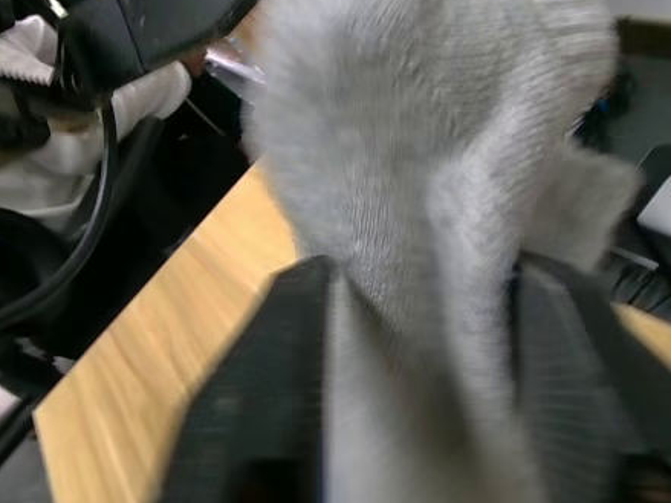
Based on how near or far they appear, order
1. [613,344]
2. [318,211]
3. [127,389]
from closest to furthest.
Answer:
[613,344], [318,211], [127,389]

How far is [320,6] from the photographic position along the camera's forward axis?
0.09 m

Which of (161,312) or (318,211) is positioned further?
(161,312)

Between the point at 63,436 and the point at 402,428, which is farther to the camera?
the point at 63,436

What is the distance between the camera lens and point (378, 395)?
4.10 inches

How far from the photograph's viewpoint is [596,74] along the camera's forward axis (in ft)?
0.28

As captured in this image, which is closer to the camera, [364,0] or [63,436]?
[364,0]

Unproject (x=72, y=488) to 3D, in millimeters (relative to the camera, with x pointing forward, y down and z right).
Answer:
(435, 164, -182)

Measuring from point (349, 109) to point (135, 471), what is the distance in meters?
0.38

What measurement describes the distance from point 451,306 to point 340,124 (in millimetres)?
33

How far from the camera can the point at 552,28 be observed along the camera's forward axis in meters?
0.09

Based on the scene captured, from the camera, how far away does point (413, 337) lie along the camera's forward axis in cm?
9.9

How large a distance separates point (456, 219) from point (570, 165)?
0.03 meters

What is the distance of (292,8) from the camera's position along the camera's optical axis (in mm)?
92

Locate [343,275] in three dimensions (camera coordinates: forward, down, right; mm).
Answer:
(100, 4, 1)

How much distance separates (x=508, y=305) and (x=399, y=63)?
4.0 centimetres

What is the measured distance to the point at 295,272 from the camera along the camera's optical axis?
0.303 ft

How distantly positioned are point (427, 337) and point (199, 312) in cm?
39.7

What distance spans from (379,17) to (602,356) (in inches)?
2.16

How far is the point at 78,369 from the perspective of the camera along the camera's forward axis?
0.53m

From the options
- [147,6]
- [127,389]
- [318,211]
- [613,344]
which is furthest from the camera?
[127,389]

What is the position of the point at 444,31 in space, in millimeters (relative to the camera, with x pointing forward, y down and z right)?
(86, -33, 16)

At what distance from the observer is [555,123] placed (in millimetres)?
86
